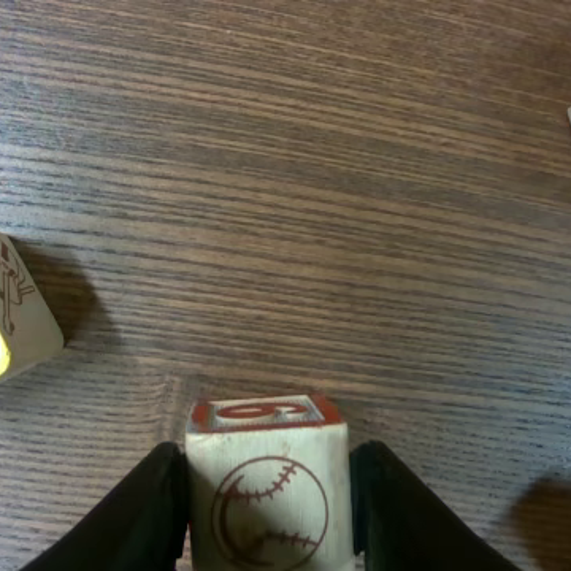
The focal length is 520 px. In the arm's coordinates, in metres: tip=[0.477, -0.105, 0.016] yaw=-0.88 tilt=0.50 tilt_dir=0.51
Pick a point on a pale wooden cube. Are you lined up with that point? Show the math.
Pale wooden cube: at (265, 443)
Going straight down, the gripper lands at: (270, 468)
Gap right in the picture ~ -0.001 m
Gap up in the picture ~ 0.005 m
Picture right, in the arm's axes = (cos(yaw), sin(yaw)) = (cos(-0.88), sin(-0.88)) = (0.637, -0.771)
Picture up, in the arm's axes = (-sin(yaw), cos(yaw)) = (0.771, 0.637)
Move = gap right * picture right + gap up * picture up = -0.001 * (0.637, -0.771) + 0.005 * (0.771, 0.637) = (0.003, 0.004) m
New position = tip + move = (0.477, -0.105) + (0.003, 0.004) = (0.480, -0.101) m
Distance to move = sqrt(0.003**2 + 0.004**2) = 0.005 m
Lined up (within 0.02 m)? 0.005 < 0.02, so yes
